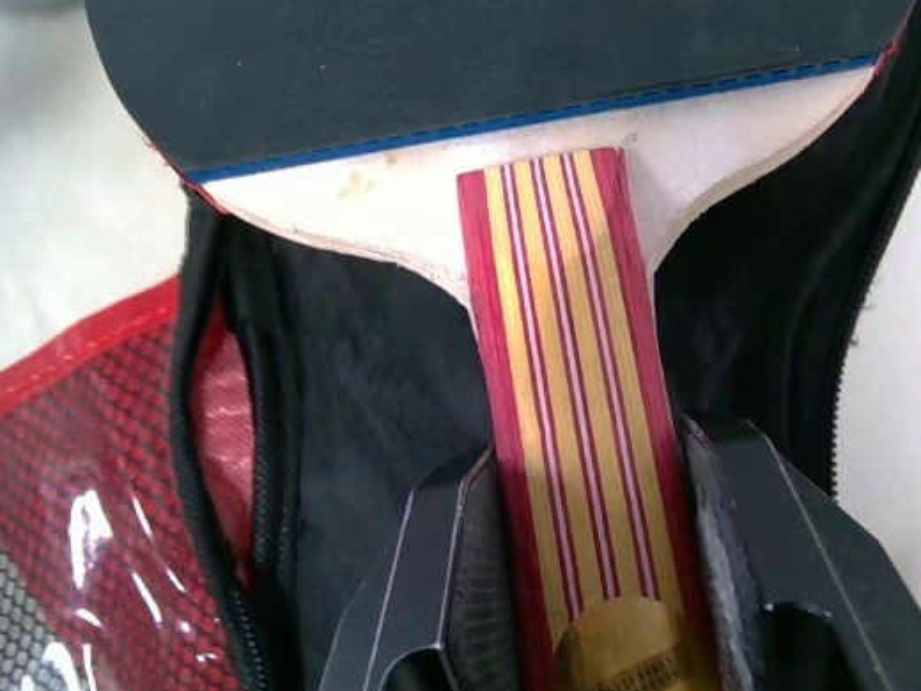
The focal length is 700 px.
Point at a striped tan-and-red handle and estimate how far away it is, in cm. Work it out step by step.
Pixel: (583, 509)
Endpoints: (503, 480), (677, 455)
Apparent size = sqrt((677 - 503)**2 + (480 - 455)**2) = 176 px
Physical size ~ 2.2 cm
Distance = focal length * physical size / apparent size = 700 * 2.2 / 176 = 8.8 cm
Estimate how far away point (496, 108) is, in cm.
10.5
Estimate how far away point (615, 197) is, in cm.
9.8
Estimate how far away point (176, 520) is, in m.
0.154
